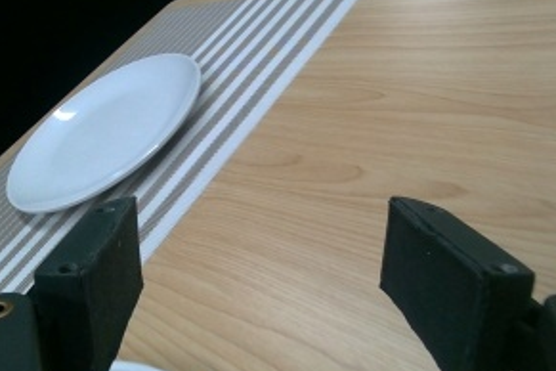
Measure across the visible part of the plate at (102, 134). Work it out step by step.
Physical size ≈ 19.7 cm
Opposite edges: (10, 199), (197, 66)
Size in pixels = √((197 - 10)² + (199 - 66)²) = 229 px
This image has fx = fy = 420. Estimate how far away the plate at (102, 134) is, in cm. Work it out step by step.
Depth = focal length × physical size / size in pixels = 420 × 19.7 / 229 = 36.1 cm
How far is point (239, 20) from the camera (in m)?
0.438
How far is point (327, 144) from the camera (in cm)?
25.0
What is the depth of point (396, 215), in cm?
9.5
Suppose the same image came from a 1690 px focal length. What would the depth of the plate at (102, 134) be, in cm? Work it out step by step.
Depth = focal length × physical size / size in pixels = 1690 × 19.7 / 229 = 145.4 cm
